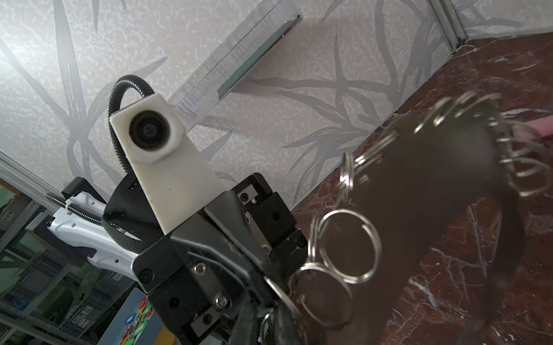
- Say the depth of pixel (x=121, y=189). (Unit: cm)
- Maybe 21.7cm.
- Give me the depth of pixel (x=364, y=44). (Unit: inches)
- Maybe 26.8in.
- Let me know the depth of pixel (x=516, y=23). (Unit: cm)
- About 57.3cm from the camera.
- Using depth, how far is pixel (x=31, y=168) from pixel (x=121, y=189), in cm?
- Roughly 63.2cm in a straight line.
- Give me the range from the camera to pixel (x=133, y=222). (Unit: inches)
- Around 8.6in.
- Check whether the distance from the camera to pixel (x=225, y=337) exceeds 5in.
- Yes.
